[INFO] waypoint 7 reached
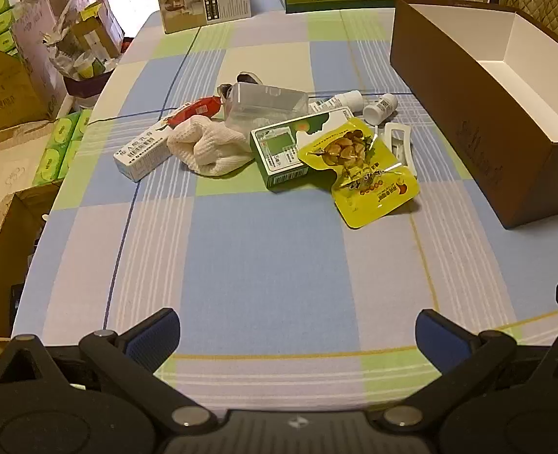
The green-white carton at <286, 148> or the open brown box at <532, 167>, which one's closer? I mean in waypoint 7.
The open brown box
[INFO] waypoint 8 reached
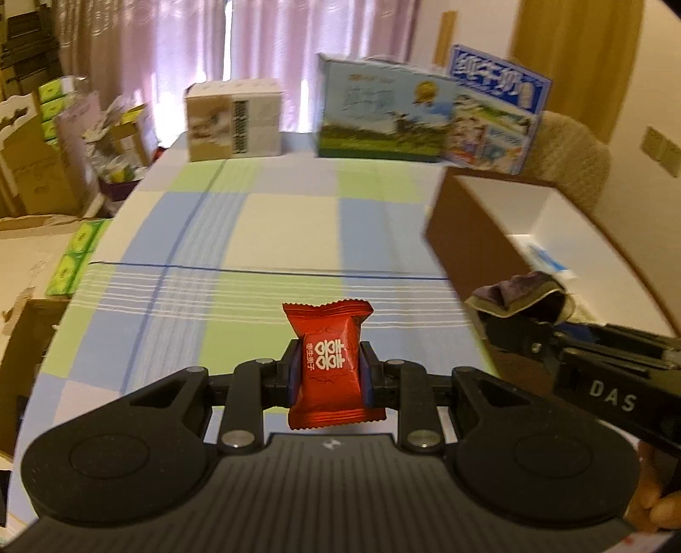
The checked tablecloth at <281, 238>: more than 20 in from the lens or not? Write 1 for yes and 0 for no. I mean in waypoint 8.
0
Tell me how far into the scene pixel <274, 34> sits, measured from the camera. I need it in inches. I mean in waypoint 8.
44.0 in
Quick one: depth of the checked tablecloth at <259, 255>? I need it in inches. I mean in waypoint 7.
12.8 in
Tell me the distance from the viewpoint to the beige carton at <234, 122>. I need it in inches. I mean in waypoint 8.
20.0 in
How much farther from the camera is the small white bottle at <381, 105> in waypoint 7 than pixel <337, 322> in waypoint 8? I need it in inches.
10.4 in
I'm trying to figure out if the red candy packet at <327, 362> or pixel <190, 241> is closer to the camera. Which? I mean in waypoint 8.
The red candy packet at <327, 362>
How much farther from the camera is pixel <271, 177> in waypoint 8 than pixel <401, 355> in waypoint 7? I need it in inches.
10.5 in
